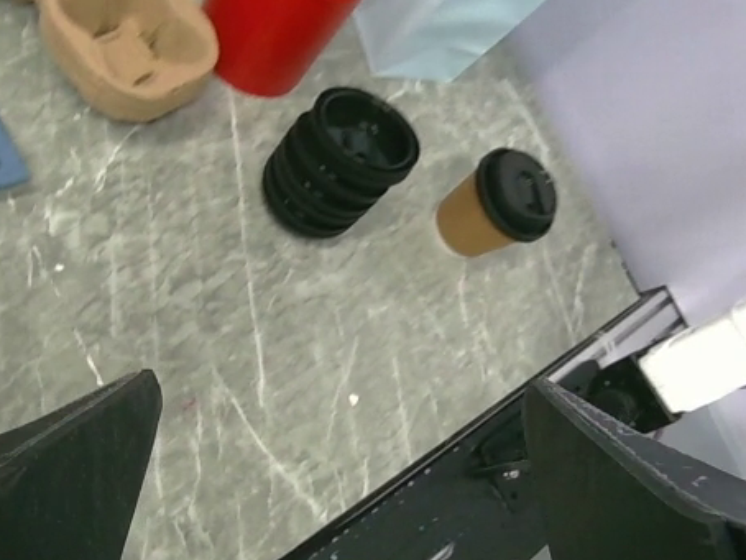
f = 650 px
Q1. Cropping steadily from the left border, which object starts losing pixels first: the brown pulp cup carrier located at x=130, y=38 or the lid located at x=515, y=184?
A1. The brown pulp cup carrier.

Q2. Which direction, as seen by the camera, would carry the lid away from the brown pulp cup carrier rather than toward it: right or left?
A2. Right.

